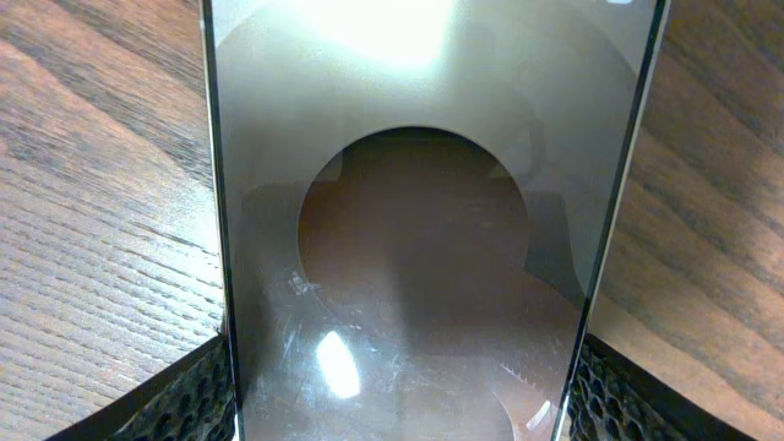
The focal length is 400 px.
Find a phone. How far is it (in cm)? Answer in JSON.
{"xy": [425, 120], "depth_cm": 7.1}
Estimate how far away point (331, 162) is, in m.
0.073
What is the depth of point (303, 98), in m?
0.069
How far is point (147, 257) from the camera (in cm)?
8.8
